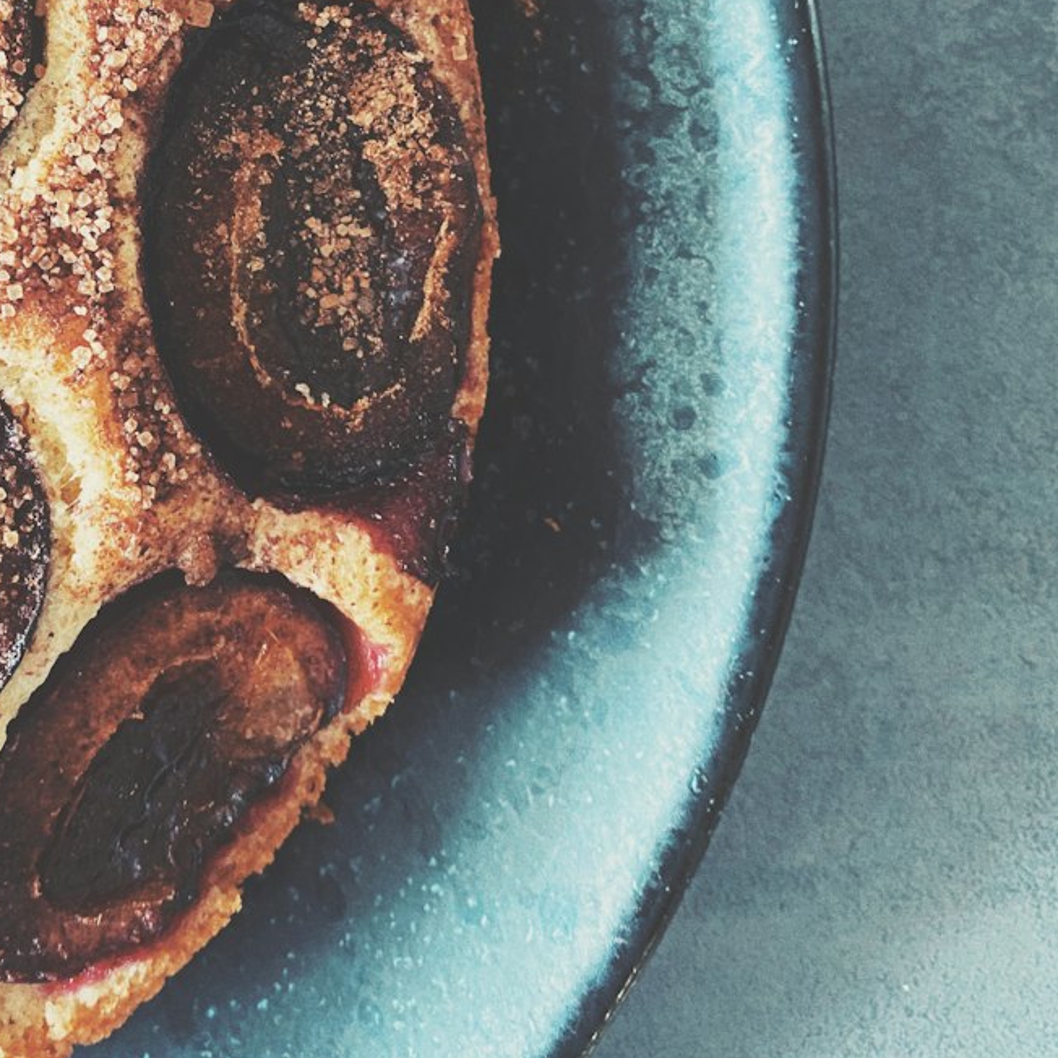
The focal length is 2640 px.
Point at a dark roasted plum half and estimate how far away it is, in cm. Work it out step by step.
Location: (315, 247)
Edge pixels: (305, 4), (323, 494)
Size in the image = √((323 - 305)² + (494 - 4)²) = 490 px
Physical size ≈ 4.7 cm
Depth = focal length × physical size / size in the image = 2640 × 4.7 / 490 = 25.3 cm
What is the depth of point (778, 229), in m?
0.260
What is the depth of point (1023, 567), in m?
0.313
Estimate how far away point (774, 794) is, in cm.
31.7
